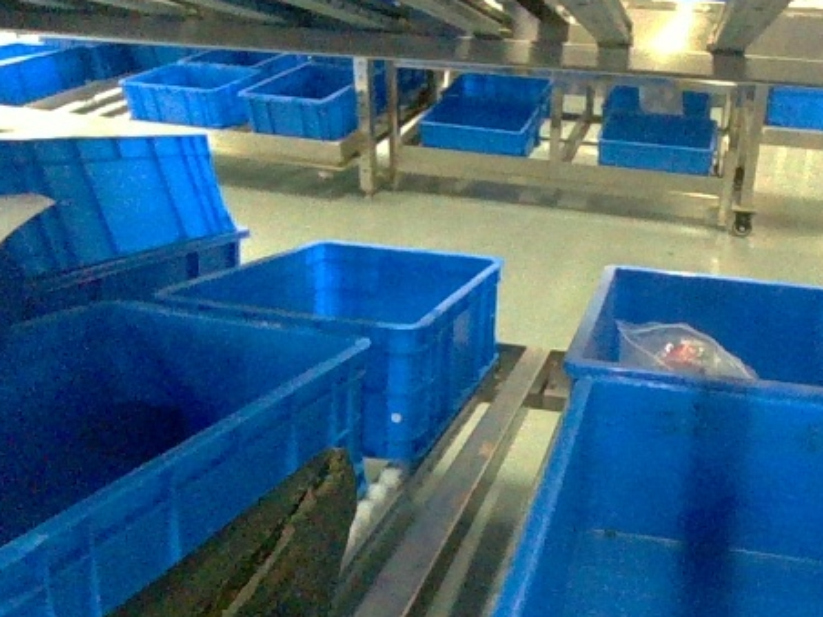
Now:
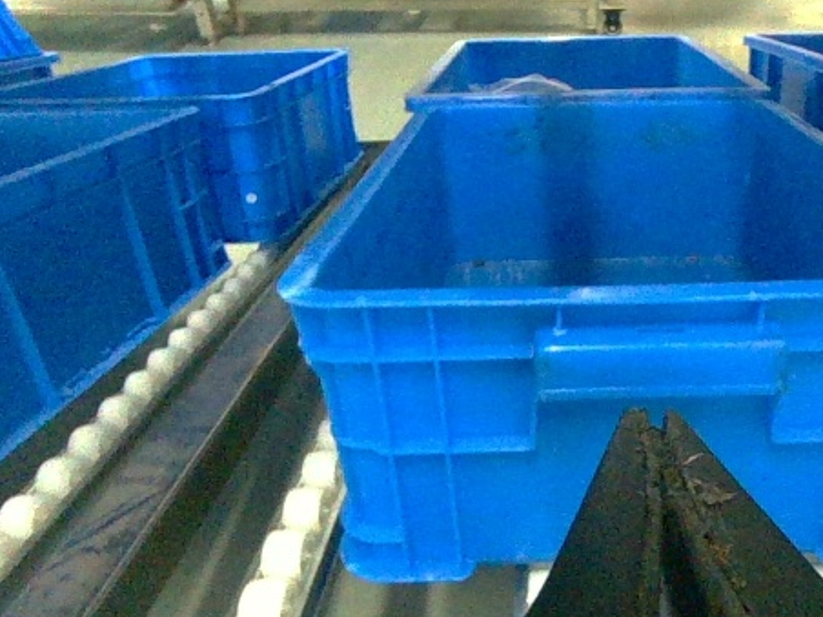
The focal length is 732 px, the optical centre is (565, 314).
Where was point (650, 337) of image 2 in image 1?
out of view
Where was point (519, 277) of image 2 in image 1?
[650, 556]
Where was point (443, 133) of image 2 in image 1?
[599, 404]
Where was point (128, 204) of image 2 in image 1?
[293, 442]
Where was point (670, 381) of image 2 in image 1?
out of view
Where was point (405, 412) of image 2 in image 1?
out of view
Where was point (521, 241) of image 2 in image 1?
[657, 517]
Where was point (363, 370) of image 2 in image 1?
out of view
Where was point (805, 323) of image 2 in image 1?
out of view
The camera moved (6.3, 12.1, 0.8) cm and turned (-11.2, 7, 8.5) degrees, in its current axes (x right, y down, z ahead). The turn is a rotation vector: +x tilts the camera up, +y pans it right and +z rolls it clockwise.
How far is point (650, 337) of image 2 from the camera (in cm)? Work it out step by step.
In image 1: out of view, so can't triangulate
Estimated depth ≈ 30.8 cm
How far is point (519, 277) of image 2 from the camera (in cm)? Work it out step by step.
In image 1: (650, 556)
Lens distortion: small
Corrected for the turn = (650, 556) rotated by (11.2, -7, -8.5) degrees = (581, 396)
Shift in y = 396 - 277 = 119 px
Pixels from centre = 396 - 314 = 82 px
Depth = (focal length · move down - pixels from centre · move ahead) / shift = (732 · 12.1 - 82 · 0.8) / 119 = (8857.2 - 65.6) / 119 = 8791.6 / 119 = 73.9 cm
